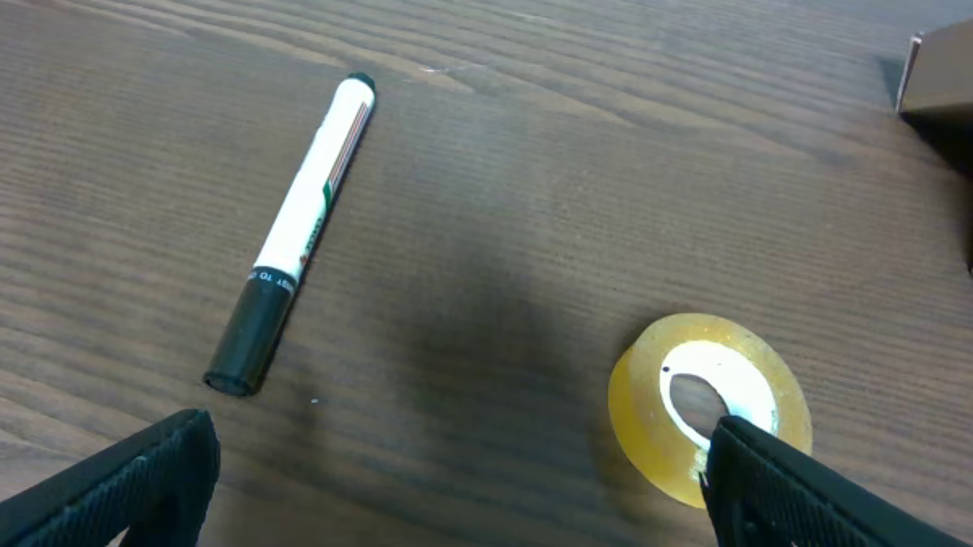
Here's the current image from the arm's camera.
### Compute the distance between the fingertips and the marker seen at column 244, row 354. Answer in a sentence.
The marker is located 8.9 cm from the end effector's fingertips.

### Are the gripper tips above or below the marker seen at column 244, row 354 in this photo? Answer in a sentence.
The gripper tips appear below the marker seen at column 244, row 354 in the photo.

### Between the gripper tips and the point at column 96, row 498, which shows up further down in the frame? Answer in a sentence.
The point at column 96, row 498 is further down in the frame.

